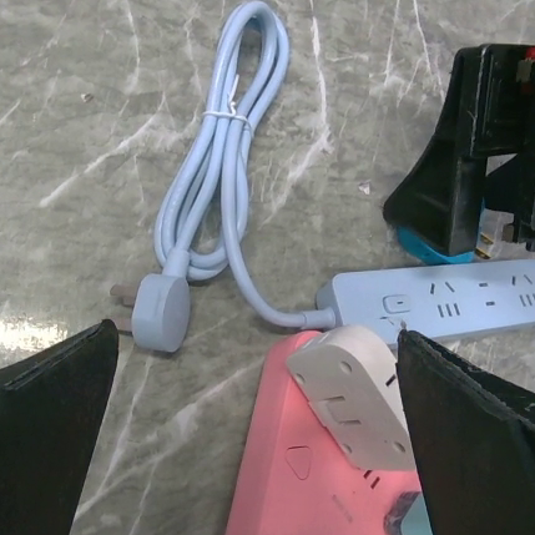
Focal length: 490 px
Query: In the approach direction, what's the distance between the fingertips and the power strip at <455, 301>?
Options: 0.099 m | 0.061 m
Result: 0.099 m
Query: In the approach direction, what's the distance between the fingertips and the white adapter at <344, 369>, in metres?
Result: 0.018 m.
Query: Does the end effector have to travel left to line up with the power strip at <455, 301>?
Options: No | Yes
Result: No
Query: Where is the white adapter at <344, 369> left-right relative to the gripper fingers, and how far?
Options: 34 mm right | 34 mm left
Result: 34 mm right
